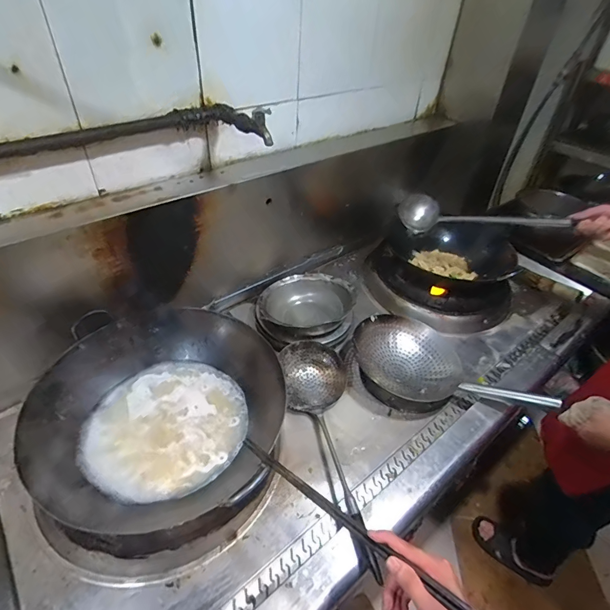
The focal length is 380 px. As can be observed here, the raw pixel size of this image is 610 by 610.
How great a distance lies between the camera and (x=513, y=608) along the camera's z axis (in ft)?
4.452

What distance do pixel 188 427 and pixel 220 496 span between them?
168 millimetres

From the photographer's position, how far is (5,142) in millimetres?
733

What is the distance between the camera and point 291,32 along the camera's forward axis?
108.1 centimetres

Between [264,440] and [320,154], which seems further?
[320,154]

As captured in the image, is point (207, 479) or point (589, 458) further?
point (589, 458)

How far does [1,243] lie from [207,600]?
77.3 centimetres

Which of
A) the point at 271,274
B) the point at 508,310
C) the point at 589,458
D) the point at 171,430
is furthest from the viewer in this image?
the point at 508,310

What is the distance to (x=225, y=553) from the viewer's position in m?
0.739

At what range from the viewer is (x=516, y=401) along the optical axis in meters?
0.955

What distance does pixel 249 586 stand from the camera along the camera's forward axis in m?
0.705

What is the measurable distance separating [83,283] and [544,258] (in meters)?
1.804

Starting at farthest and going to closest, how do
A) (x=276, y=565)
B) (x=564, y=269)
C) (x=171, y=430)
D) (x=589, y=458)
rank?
1. (x=564, y=269)
2. (x=589, y=458)
3. (x=171, y=430)
4. (x=276, y=565)

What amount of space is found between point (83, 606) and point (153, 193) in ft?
2.747

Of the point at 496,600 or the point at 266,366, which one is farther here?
the point at 496,600

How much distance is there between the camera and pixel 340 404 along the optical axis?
3.246 ft

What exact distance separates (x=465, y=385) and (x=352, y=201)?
0.843m

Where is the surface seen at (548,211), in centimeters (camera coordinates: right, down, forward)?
(117.5, -45.2, 185.5)

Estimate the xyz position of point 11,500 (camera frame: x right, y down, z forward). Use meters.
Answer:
(-0.607, 0.403, 0.793)

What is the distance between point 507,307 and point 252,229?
0.992 metres

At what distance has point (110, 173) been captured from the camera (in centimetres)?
90.1

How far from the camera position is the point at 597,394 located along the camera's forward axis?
0.935m

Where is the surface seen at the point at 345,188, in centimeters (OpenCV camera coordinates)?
(15.6, -44.4, 147.0)
